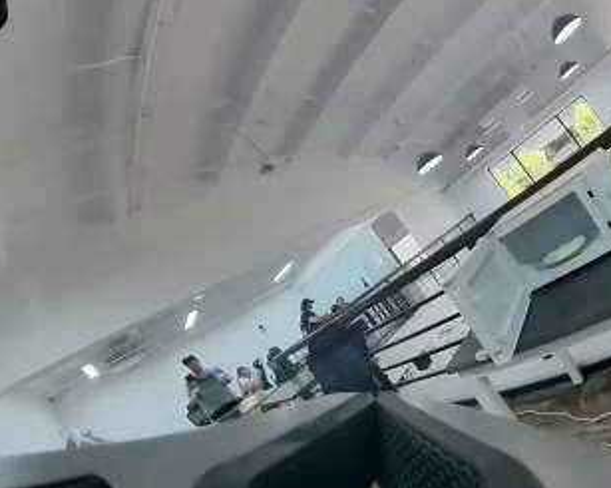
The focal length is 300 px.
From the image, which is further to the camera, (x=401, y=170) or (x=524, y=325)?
(x=401, y=170)

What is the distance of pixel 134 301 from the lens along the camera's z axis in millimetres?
3405

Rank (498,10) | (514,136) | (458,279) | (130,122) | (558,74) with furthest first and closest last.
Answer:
(514,136), (558,74), (498,10), (130,122), (458,279)

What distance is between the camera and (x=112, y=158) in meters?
2.805

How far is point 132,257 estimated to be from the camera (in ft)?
11.782

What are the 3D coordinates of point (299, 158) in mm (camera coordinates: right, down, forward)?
(-130, -1480, 5198)

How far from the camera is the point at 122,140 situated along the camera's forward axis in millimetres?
2692

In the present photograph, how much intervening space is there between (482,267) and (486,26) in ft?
16.644

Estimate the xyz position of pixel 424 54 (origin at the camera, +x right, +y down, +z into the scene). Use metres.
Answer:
(1.700, -2.939, 3.932)

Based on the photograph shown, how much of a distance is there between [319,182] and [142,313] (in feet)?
10.908

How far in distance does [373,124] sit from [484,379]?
192.14 inches

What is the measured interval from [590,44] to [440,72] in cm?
332.3

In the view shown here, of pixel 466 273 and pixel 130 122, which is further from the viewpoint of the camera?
pixel 130 122

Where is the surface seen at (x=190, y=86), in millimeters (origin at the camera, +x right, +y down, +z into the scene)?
(-1181, -1522, 2811)

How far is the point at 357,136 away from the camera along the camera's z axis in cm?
519.1

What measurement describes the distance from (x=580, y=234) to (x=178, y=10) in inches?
110.38

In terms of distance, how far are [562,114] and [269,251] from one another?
21.086 ft

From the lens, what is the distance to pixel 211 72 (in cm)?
283.4

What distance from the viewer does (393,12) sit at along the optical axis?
3.097m

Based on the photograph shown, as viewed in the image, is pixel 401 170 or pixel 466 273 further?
pixel 401 170

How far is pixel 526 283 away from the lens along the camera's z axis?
801 millimetres

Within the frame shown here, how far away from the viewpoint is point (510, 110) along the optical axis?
5.140 meters

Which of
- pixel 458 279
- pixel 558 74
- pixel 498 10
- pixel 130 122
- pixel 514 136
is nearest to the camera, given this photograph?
pixel 458 279
